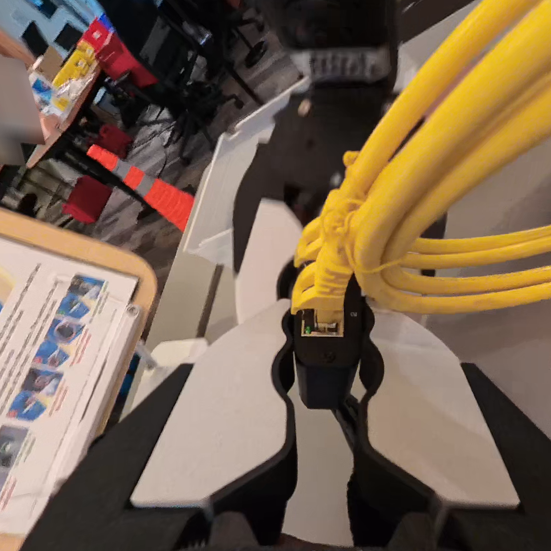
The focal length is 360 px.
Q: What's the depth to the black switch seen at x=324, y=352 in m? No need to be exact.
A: 0.1 m
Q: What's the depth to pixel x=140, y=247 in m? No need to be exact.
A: 3.1 m
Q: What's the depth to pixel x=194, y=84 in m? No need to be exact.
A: 3.4 m
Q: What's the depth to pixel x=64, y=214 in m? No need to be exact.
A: 5.4 m
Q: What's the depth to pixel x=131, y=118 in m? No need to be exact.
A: 5.1 m
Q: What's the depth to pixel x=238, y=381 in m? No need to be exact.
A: 0.1 m
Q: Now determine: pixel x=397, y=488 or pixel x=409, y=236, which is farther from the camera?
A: pixel x=409, y=236
